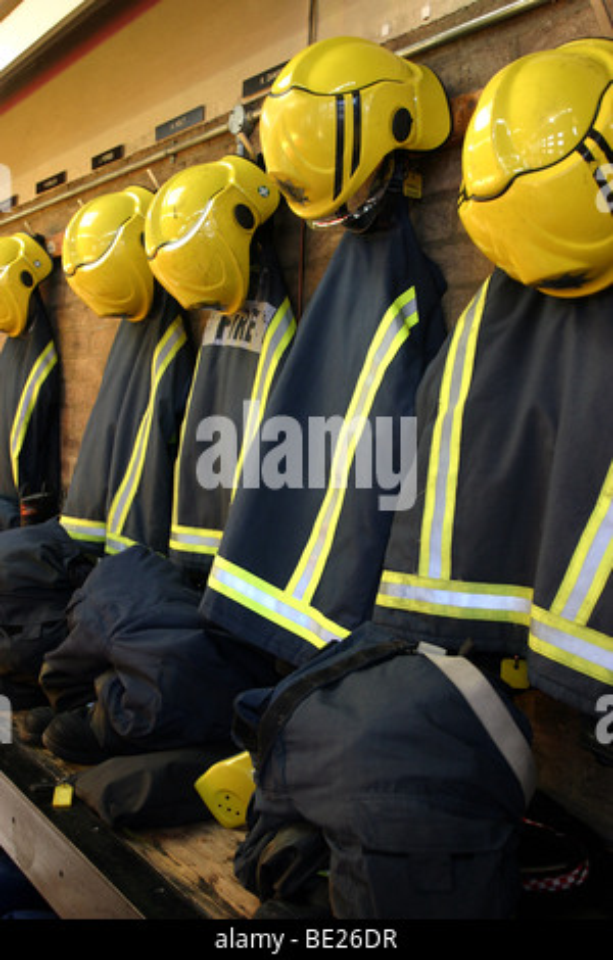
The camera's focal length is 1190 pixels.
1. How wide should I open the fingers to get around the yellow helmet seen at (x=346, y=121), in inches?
9.0 inches
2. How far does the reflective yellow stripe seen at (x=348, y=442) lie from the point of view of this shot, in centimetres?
200.5 centimetres
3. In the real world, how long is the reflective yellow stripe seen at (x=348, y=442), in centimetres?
55.5 centimetres
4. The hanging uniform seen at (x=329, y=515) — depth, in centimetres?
199.7 centimetres
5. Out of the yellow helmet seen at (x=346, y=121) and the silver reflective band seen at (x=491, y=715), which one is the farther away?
the yellow helmet
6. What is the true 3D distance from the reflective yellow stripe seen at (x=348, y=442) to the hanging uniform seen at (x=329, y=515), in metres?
0.128 metres
